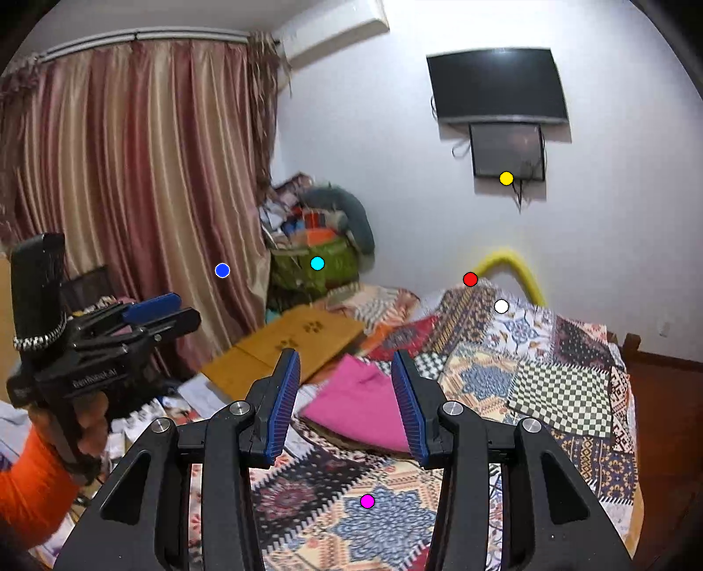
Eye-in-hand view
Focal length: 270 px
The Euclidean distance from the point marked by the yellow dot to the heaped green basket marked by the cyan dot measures 3.9 ft.
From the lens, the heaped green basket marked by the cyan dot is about 5.4 ft away.
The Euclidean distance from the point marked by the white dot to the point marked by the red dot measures 2.8 ft.
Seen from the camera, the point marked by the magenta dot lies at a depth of 1.0 ft.
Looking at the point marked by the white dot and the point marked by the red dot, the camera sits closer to the point marked by the white dot.
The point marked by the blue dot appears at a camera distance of 5.4 ft.
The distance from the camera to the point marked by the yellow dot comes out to 3.7 ft.
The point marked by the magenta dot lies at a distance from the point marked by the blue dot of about 5.4 ft.
